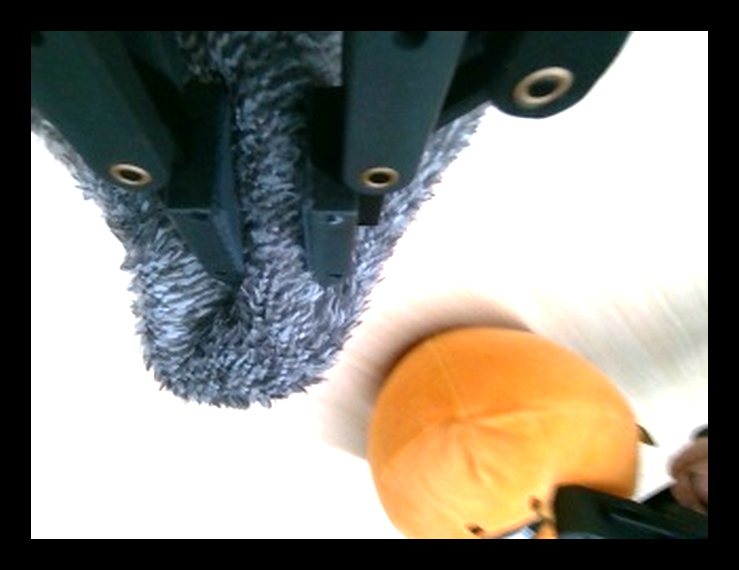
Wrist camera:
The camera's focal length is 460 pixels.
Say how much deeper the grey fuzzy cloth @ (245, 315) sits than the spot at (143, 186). ~31 millimeters.
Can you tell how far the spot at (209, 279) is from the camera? ~100 millimeters.
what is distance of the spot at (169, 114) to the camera ~63 millimeters.
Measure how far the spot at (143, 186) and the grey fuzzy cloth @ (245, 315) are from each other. ~38 millimeters.
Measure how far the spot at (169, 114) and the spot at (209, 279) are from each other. ~44 millimeters.
